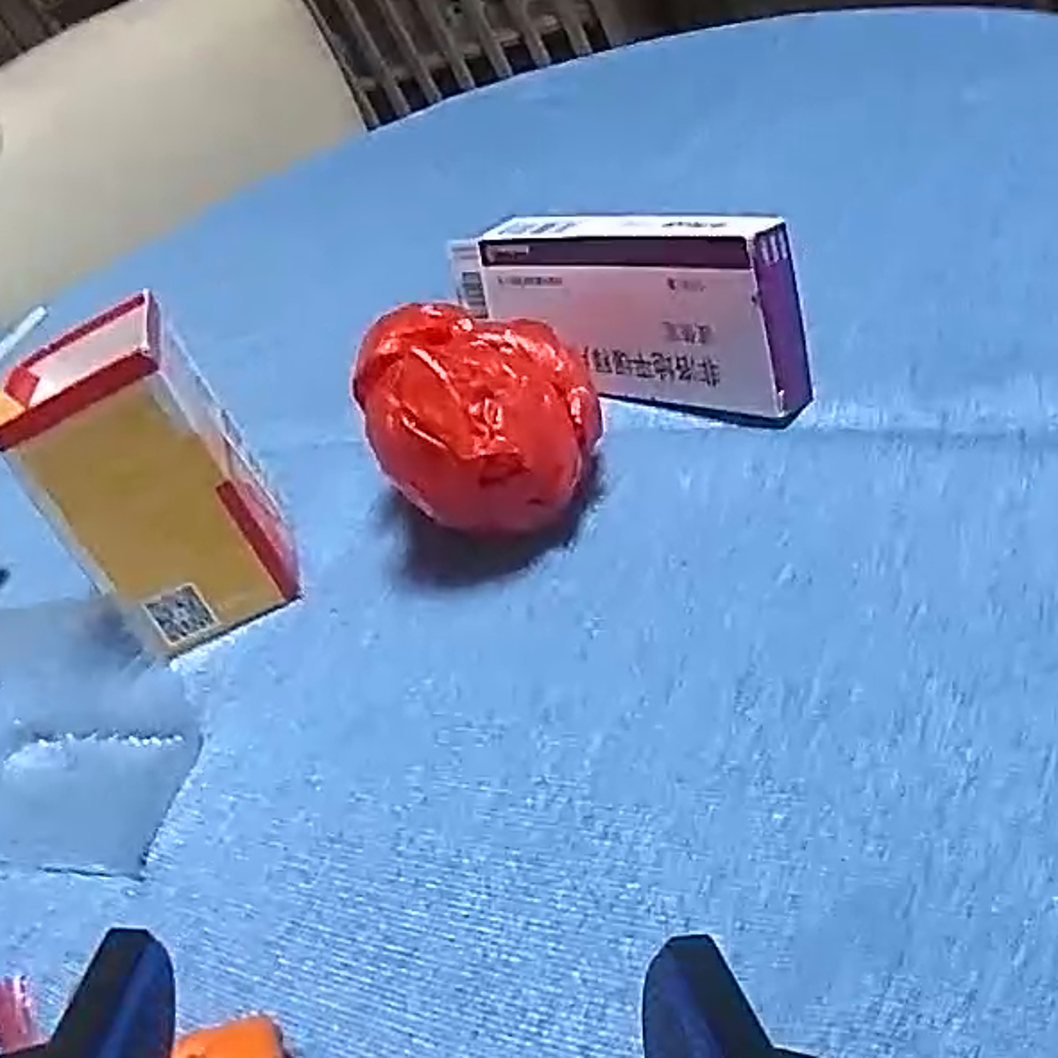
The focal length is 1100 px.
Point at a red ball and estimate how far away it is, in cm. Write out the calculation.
Position in the image: (480, 414)
Edges: (357, 399), (595, 444)
Size in the image = √((595 - 357)² + (444 - 399)²) = 242 px
Actual size ≈ 5.5 cm
Distance = focal length · actual size / size in the image = 1100 · 5.5 / 242 = 25.0 cm
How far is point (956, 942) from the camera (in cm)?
14.1
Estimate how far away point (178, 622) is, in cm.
29.0
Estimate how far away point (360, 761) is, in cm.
23.3
